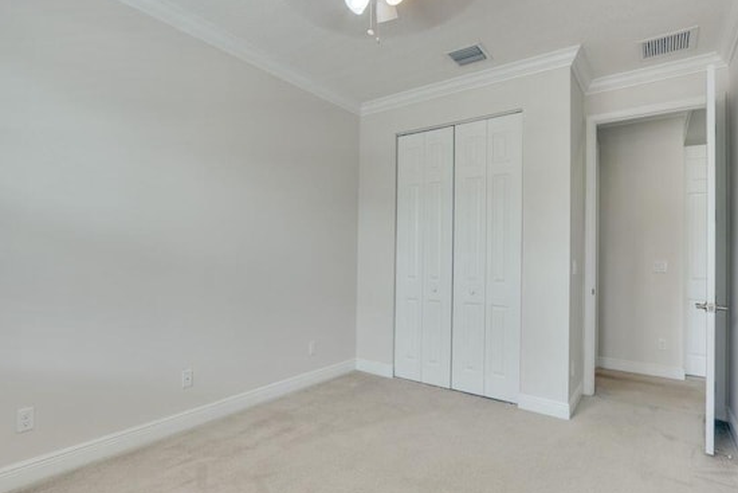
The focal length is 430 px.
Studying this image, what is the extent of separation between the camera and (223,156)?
3.05 m

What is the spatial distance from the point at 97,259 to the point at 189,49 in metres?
1.52

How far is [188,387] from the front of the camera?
2.84 metres

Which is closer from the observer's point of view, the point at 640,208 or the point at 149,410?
the point at 149,410

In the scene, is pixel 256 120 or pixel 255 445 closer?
pixel 255 445

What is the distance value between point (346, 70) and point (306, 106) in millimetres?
482

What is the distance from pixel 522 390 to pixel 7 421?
3278 mm

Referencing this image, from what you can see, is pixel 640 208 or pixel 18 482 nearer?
pixel 18 482

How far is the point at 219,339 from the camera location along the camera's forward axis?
3041mm

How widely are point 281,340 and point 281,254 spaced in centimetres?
71

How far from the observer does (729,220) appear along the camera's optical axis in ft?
10.1

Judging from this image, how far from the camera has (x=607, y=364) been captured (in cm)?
469

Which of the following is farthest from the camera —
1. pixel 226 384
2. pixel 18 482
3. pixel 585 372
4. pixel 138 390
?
pixel 585 372

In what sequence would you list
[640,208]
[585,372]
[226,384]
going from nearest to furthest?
[226,384]
[585,372]
[640,208]

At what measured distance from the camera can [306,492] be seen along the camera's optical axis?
7.05ft

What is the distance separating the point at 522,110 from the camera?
3.47m

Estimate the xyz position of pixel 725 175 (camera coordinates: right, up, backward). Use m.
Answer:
(2.58, 0.52, -3.18)

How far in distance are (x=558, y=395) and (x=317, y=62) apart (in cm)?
318

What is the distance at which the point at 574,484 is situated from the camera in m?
2.30

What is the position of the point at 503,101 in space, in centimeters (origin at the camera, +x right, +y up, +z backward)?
(111, 120, -355)

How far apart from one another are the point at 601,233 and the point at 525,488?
3.37m

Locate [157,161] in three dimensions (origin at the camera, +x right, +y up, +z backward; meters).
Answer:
(-1.35, 0.54, -2.66)

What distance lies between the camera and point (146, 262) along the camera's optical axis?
8.54 ft
